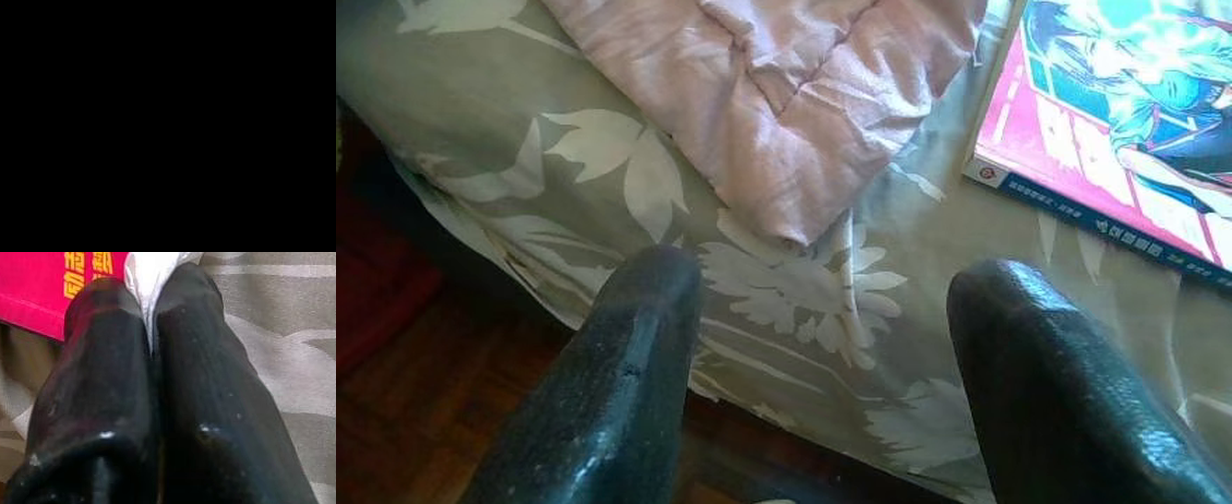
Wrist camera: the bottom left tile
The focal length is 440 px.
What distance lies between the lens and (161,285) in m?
0.09

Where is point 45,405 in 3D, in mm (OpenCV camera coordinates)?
(-19, 4, 68)

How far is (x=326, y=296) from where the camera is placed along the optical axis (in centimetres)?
11.1

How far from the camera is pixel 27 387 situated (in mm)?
138

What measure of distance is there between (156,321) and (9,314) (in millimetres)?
57

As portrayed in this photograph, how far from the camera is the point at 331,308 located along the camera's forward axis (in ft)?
0.36

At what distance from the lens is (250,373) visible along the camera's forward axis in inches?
2.82

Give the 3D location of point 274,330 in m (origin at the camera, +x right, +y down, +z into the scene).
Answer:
(0.027, -0.012, 0.114)

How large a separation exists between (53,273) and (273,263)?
0.187ft

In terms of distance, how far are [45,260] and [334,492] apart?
9.5 cm

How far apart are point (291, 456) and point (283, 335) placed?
0.05 metres

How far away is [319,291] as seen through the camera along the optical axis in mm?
111

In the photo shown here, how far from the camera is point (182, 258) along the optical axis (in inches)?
3.85

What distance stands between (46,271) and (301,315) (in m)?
0.07

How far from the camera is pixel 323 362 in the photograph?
113 mm

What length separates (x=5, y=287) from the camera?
117 mm

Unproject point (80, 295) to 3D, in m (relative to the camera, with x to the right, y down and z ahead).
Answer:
(-0.020, -0.019, 0.097)
